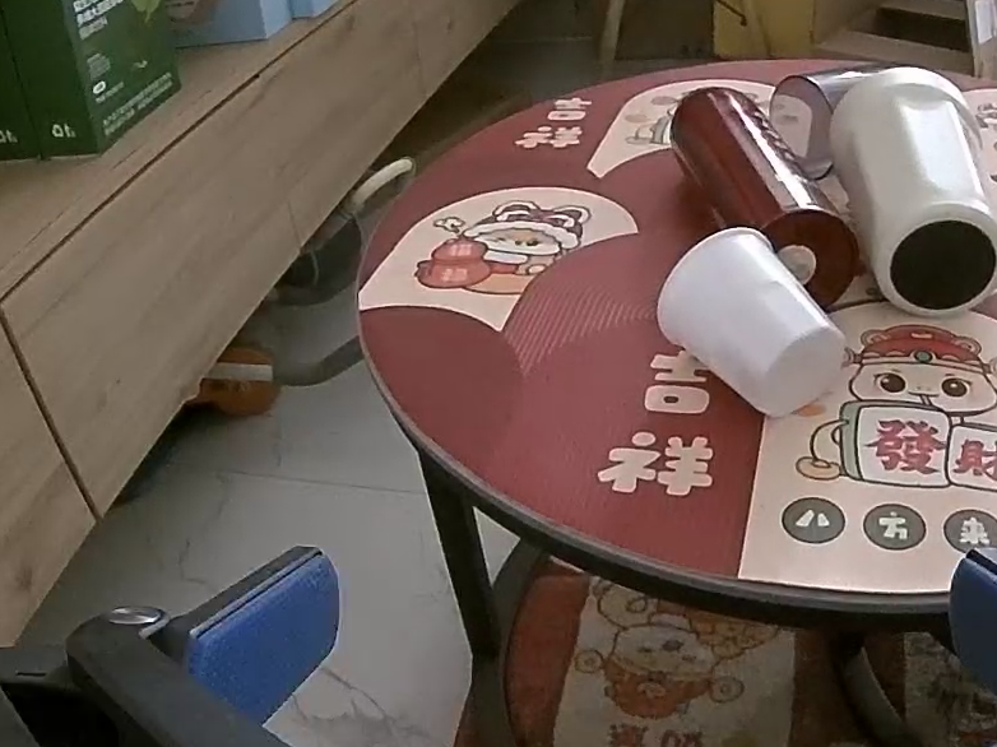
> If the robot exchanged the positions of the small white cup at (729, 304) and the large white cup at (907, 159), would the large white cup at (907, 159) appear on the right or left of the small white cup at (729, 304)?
left
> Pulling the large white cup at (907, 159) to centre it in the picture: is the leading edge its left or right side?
left
